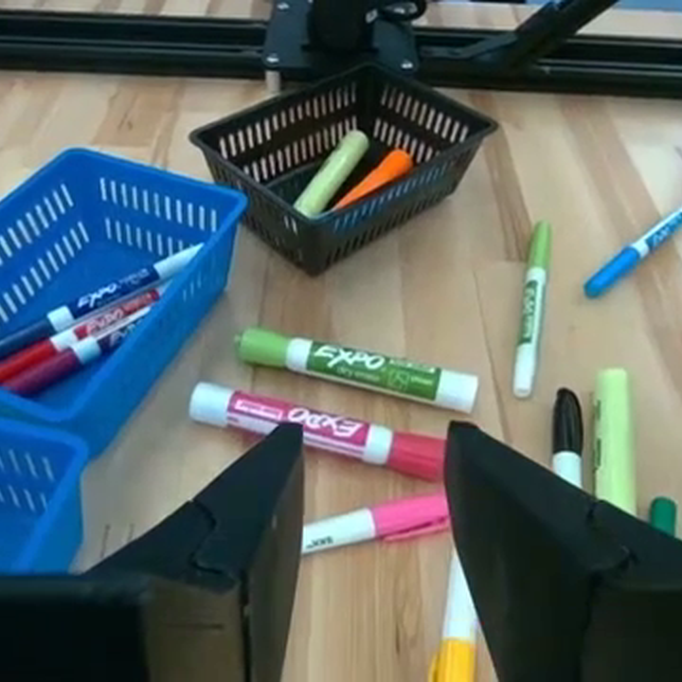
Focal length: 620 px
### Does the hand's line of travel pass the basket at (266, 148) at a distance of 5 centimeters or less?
No

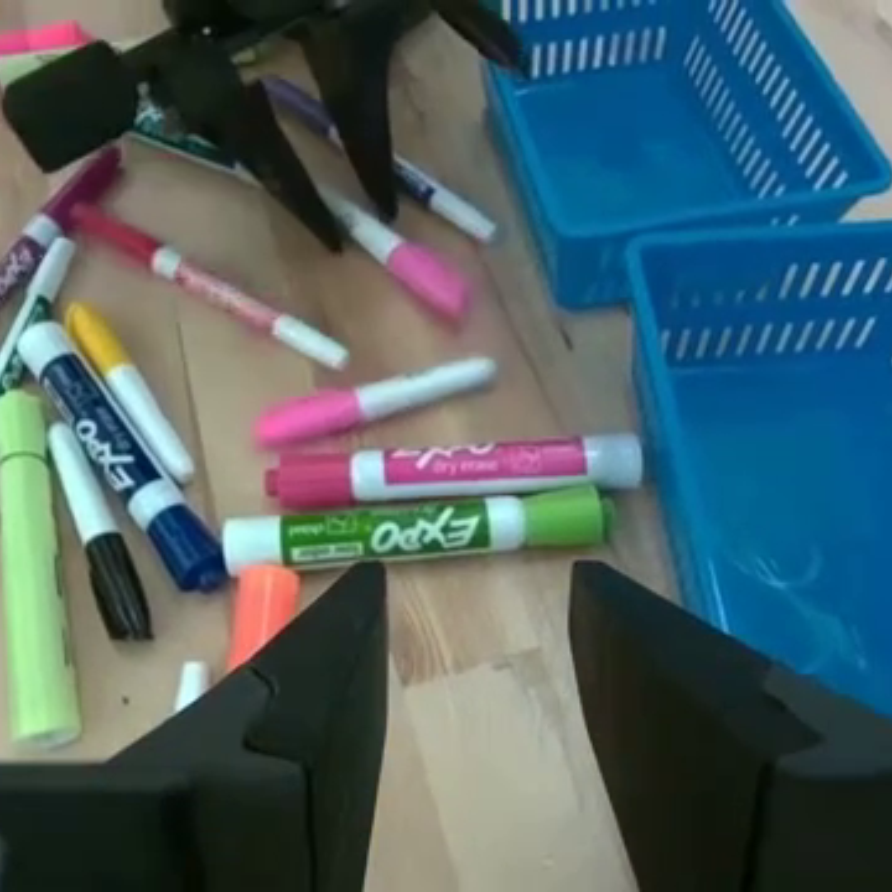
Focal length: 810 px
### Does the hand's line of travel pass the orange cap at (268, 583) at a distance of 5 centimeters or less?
No

